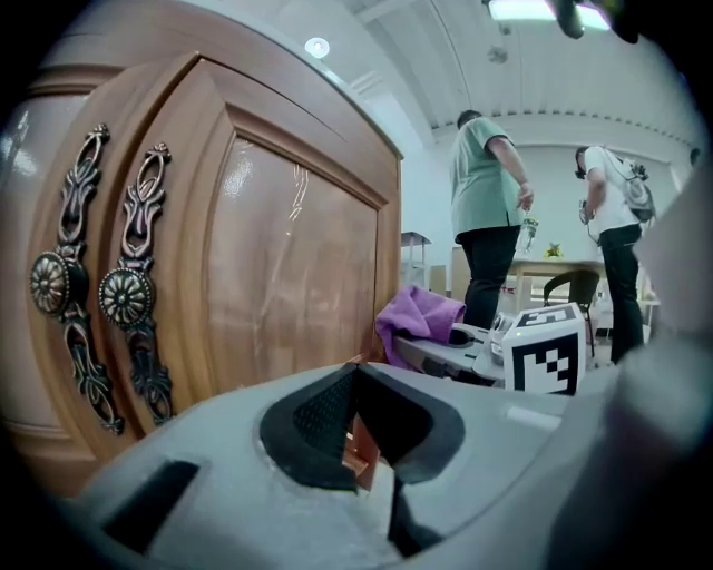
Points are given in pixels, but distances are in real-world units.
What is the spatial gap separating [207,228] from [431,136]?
3.032 m

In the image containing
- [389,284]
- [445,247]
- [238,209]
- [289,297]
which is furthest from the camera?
[445,247]

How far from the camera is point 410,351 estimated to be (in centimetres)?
17.0

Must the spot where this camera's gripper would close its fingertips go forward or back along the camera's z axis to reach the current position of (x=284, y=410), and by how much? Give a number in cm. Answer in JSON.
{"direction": "back", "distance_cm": 5.6}

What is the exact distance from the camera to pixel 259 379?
95mm

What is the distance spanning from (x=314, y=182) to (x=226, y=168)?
0.071 metres

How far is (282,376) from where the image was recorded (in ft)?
0.359

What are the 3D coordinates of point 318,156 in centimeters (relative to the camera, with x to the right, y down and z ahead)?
(-3.3, -10.8, 12.3)

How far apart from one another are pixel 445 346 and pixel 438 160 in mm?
2892

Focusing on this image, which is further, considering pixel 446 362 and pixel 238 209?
pixel 446 362

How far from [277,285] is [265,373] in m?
0.062

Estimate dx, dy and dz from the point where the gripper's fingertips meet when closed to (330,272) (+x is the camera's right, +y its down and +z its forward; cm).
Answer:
(-3.2, -6.2, 3.9)

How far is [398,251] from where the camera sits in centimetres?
24.0

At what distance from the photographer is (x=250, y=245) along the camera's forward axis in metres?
0.093

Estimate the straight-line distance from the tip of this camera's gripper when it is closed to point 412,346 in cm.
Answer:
7.8

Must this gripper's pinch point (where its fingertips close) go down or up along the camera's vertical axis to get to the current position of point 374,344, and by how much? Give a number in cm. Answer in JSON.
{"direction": "down", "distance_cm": 2.9}

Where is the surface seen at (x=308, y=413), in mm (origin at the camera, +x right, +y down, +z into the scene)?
(-21, 57, 61)

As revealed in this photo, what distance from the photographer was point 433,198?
2122 millimetres

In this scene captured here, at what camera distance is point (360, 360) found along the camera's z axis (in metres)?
0.187

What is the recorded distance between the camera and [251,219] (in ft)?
0.301

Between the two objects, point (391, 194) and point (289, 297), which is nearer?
point (289, 297)

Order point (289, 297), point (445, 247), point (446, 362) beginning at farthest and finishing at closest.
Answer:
point (445, 247) > point (446, 362) > point (289, 297)

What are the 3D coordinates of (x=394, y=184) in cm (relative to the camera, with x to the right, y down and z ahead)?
(5.9, -15.2, 23.7)

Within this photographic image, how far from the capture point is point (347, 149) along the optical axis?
14.7 centimetres

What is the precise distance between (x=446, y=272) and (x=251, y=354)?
2.325m

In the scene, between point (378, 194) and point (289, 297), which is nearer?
point (289, 297)

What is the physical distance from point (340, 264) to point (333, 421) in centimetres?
12.4
